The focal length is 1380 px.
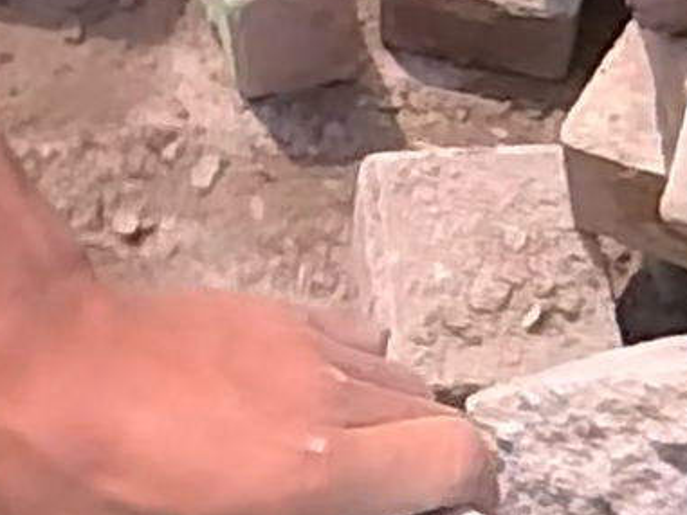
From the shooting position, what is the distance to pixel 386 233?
61.7cm

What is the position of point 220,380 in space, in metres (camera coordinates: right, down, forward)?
(-0.029, 0.029, 0.334)

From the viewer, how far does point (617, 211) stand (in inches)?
23.15

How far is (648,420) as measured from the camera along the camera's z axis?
19.02 inches

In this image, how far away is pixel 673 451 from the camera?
1.576ft

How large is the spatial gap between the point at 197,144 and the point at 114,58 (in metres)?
0.069

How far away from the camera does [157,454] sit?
1.061 feet

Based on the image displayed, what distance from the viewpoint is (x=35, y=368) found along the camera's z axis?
12.92 inches

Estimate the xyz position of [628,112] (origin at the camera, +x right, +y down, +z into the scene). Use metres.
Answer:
(0.121, -0.061, 0.577)

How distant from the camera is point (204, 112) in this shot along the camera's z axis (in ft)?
2.377

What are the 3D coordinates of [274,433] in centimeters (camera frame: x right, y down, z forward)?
(-1.6, 4.1, 32.6)

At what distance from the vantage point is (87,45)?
0.732 m

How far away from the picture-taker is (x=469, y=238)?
61.3 cm
